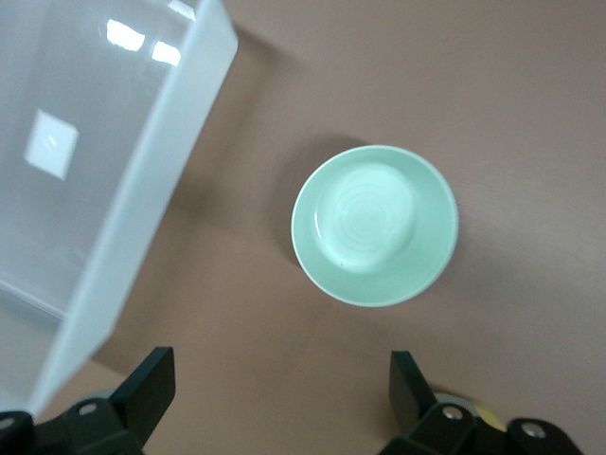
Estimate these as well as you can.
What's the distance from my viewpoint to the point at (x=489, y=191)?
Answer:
30.1 cm
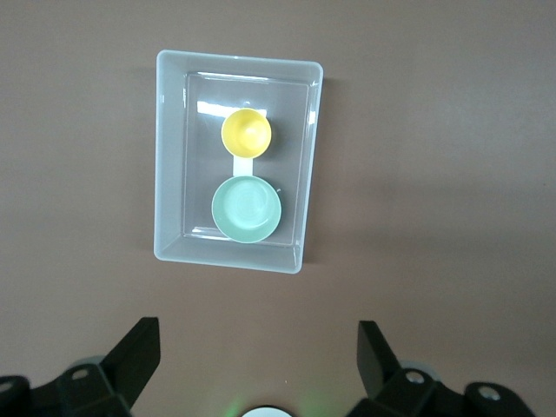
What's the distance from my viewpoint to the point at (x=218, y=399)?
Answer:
71.7 cm
